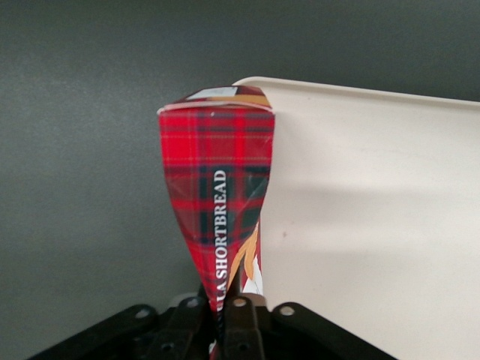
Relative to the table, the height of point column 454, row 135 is 0 mm.
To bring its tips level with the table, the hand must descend 87 mm.
